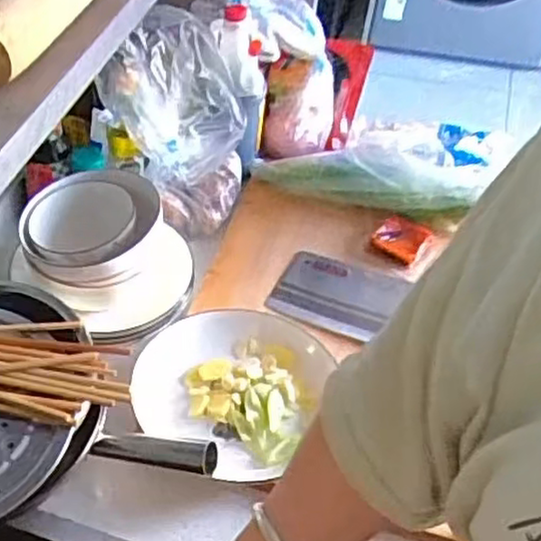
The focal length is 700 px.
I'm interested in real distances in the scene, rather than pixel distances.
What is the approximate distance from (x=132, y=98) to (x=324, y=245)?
0.288 meters

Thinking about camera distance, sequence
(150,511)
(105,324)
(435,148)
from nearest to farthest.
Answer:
1. (150,511)
2. (105,324)
3. (435,148)

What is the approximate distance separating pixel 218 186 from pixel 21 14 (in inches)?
23.91

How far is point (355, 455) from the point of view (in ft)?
1.377

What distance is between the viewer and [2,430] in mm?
557

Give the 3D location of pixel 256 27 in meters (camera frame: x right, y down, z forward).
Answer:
(-0.025, -0.295, 0.906)

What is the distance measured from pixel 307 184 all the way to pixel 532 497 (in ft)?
2.176

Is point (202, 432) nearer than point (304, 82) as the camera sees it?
Yes

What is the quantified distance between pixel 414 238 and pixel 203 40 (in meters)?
0.344

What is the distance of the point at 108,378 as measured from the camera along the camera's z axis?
23.68 inches

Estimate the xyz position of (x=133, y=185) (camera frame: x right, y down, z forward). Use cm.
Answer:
(-15.1, -9.3, 76.5)

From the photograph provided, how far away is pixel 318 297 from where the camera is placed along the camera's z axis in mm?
832

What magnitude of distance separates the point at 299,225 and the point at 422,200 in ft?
0.492

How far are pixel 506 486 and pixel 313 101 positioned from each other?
74.8 centimetres

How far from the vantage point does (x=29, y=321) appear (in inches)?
25.25

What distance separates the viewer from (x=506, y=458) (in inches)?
12.37

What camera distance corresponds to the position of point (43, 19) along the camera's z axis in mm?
317

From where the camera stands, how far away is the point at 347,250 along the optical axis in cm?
88.8

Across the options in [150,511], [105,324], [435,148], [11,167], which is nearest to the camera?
[11,167]

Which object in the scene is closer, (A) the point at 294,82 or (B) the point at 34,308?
(B) the point at 34,308

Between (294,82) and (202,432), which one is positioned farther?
(294,82)

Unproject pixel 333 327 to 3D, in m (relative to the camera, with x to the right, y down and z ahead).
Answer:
(0.063, 0.064, 0.793)

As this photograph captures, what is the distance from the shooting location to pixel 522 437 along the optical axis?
307 millimetres
